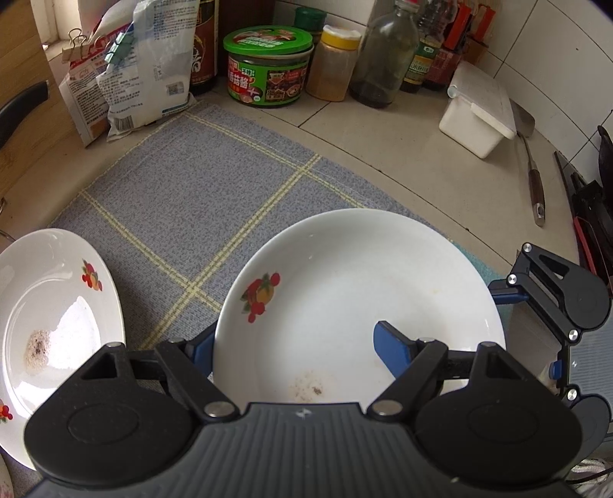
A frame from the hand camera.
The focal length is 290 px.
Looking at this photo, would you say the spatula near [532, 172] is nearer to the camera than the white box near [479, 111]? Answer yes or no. no
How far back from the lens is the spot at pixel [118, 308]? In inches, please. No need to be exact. about 6in
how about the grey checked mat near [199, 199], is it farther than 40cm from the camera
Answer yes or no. no
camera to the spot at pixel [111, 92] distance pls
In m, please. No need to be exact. about 0.20m
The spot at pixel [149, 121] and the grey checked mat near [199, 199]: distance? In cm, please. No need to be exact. about 13cm
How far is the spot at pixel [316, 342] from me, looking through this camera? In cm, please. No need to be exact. about 15cm
